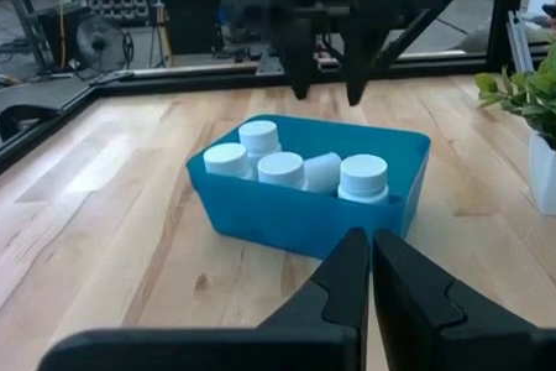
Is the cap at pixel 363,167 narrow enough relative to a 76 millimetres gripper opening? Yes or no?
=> yes
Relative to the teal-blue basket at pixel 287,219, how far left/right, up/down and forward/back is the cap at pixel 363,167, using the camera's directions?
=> right by 62 millimetres, up by 42 millimetres and back by 19 millimetres
